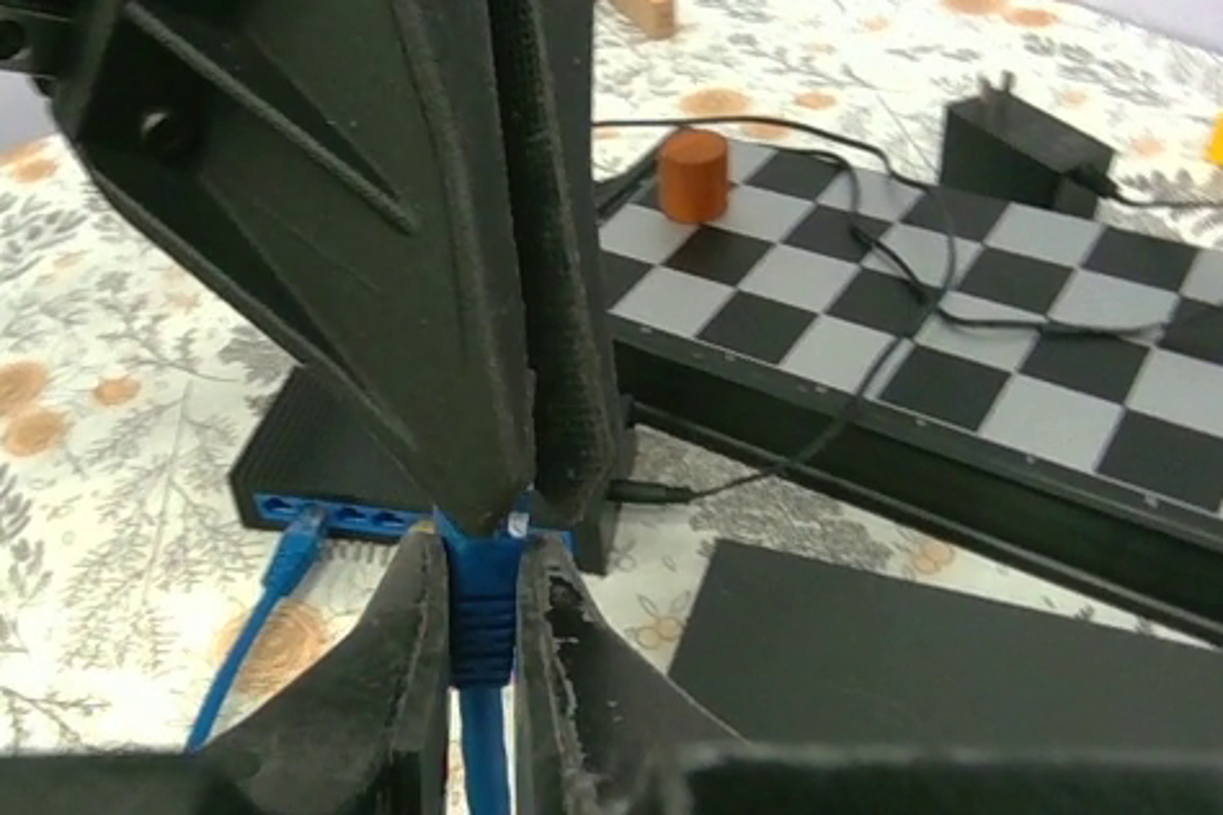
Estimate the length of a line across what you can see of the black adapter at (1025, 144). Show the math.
True size ≈ 7.2 cm
Edges: (944, 127), (1110, 163)
Size in the image = √((1110 - 944)² + (163 - 127)²) = 170 px
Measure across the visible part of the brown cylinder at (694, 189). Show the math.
True size ≈ 4.1 cm
Edges: (694, 127), (694, 225)
Size in the image = 225 - 127 = 98 px
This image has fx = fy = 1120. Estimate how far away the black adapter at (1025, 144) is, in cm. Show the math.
Distance from the camera = focal length × true size / size in the image = 1120 × 7.2 / 170 = 47.4 cm
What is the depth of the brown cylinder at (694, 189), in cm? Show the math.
Distance from the camera = focal length × true size / size in the image = 1120 × 4.1 / 98 = 46.9 cm
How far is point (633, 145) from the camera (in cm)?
60.6
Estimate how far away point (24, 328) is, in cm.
54.8
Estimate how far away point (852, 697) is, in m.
0.312
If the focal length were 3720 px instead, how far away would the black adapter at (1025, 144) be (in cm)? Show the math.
Distance from the camera = focal length × true size / size in the image = 3720 × 7.2 / 170 = 157.6 cm
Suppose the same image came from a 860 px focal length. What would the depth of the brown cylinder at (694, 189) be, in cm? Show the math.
Distance from the camera = focal length × true size / size in the image = 860 × 4.1 / 98 = 36.0 cm
